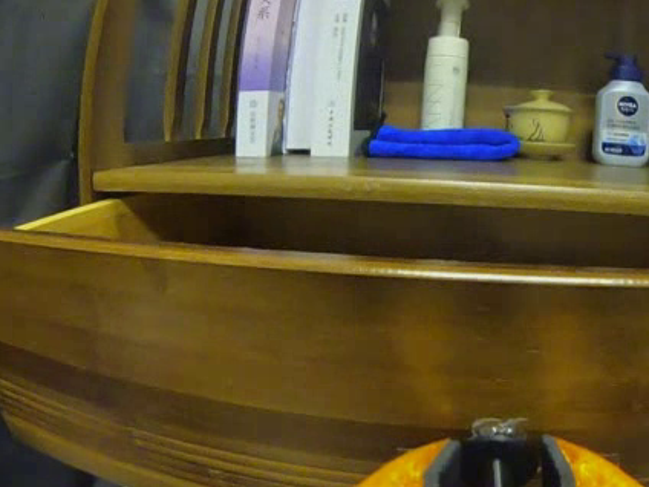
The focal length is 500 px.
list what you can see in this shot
An open wooden drawer, a shelf with books, a folded blue cloth, a white pump bottle, a yellowish lidded cup, a Nivea bottle, and part of an orange and black gripper.
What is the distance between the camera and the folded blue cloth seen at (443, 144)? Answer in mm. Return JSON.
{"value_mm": 426}
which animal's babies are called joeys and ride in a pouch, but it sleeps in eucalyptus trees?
koala
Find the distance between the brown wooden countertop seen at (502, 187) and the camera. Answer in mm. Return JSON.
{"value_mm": 250}
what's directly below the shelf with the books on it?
an open wooden drawer
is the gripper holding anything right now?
doesn't look like it
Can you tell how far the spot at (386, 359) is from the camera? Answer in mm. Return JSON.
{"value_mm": 149}
